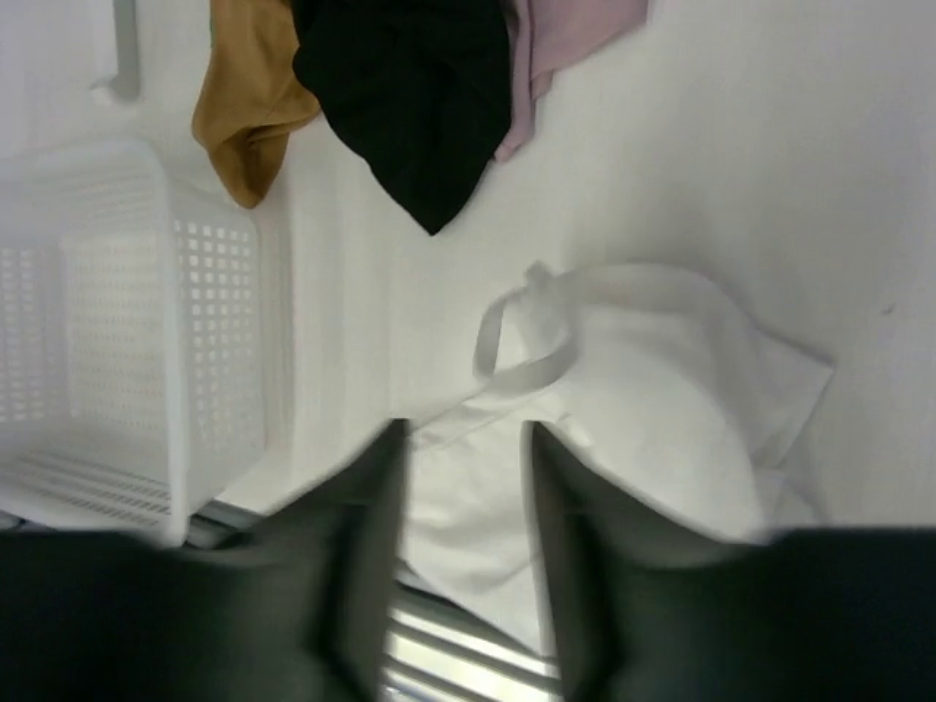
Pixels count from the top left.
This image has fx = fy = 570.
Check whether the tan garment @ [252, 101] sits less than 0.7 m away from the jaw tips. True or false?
true
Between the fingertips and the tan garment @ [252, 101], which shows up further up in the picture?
the tan garment @ [252, 101]
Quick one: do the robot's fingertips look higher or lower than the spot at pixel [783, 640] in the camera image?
higher
